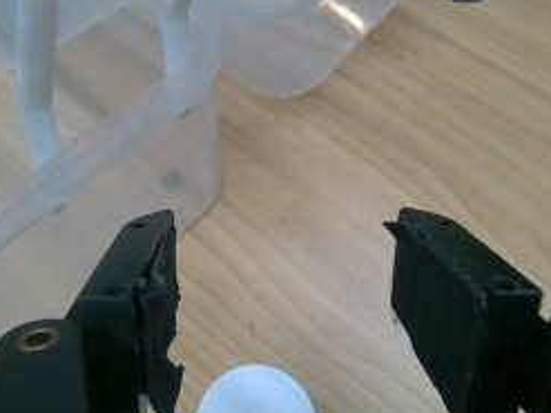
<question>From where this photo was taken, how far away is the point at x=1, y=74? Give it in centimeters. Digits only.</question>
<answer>30.7</answer>
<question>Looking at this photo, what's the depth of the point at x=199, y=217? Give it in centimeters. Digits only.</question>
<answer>25.7</answer>
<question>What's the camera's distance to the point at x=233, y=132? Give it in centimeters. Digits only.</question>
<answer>28.8</answer>
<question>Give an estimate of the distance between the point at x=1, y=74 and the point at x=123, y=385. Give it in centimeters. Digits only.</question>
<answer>30.7</answer>
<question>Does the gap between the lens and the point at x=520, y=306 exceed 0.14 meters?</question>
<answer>No.</answer>
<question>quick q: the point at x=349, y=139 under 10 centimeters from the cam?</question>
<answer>No.</answer>
